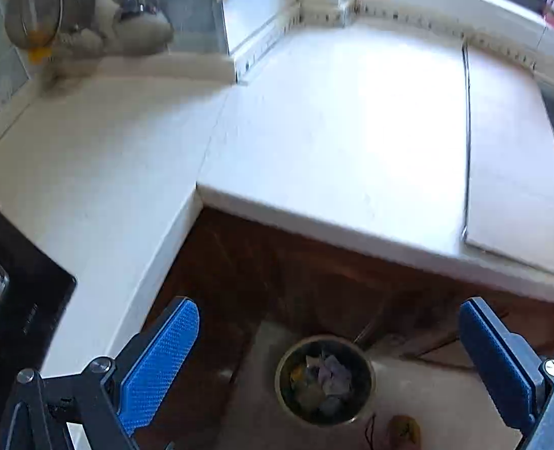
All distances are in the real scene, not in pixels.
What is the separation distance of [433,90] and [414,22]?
0.28 metres

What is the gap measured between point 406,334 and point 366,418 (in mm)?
438

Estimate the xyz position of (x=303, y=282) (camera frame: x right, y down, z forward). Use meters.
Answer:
(0.042, 0.094, 0.502)

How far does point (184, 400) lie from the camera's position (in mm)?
508

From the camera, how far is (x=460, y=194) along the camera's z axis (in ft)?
0.94

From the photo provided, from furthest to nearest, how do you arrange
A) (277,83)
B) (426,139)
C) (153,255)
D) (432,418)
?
1. (432,418)
2. (277,83)
3. (426,139)
4. (153,255)

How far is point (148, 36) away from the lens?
1.277 feet

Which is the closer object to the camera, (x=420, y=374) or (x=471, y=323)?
(x=471, y=323)

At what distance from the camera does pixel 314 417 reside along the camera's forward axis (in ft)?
2.29

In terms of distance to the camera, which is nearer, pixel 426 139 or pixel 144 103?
pixel 426 139

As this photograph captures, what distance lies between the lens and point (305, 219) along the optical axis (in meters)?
0.30

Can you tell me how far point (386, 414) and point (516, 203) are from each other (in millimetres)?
778

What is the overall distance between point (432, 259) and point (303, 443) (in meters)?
0.77

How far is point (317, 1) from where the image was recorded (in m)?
0.50

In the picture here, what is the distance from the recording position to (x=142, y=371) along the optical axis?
3.05 inches

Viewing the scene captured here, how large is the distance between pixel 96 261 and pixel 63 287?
1.87 inches

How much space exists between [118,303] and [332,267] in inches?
10.50

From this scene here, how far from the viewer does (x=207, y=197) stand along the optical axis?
0.34 m

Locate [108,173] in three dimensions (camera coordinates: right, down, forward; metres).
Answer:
(-0.210, -0.060, 0.341)

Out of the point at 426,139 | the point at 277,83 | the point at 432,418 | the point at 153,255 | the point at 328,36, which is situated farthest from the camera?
the point at 432,418

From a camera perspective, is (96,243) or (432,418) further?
(432,418)

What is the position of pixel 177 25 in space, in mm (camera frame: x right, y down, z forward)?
(-160, -290, 380)

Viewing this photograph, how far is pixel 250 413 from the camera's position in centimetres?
80.8
